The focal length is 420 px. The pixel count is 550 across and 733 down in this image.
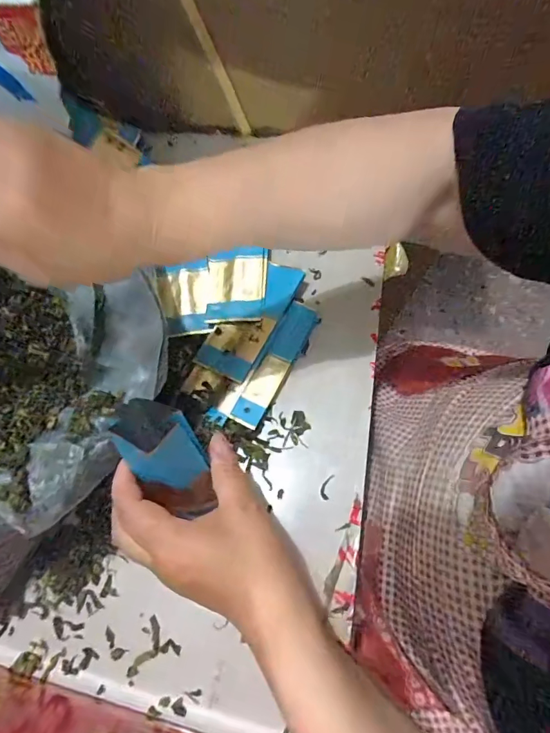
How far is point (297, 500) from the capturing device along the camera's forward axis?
1.118 feet

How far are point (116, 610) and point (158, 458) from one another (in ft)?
0.47

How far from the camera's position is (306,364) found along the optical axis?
0.38 meters

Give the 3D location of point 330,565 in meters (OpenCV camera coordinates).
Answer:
(0.043, 0.153, 0.319)

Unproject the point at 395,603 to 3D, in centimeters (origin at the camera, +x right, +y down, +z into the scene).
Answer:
(9.6, 18.9, 33.2)

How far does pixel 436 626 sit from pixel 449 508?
82mm

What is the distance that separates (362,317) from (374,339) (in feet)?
0.08

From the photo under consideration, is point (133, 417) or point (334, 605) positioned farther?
point (334, 605)

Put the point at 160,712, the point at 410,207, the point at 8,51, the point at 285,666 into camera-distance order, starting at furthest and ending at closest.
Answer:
the point at 8,51 → the point at 160,712 → the point at 410,207 → the point at 285,666

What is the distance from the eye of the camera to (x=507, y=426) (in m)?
0.30

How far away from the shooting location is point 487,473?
0.28 m

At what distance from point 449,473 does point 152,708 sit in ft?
0.88

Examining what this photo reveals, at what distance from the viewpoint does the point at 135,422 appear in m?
0.28

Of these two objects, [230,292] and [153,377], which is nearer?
[153,377]

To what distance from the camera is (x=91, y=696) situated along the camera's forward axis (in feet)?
0.97

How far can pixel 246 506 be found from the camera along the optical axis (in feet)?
0.86

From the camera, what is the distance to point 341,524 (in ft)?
1.08

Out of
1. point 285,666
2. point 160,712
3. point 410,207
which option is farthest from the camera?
point 160,712

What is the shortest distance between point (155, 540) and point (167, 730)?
0.14 metres

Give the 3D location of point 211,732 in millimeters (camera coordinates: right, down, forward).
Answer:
(-43, 249, 284)

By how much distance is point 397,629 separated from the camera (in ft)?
1.09

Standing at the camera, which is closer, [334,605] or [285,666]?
[285,666]

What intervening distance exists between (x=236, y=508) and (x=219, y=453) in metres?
0.04
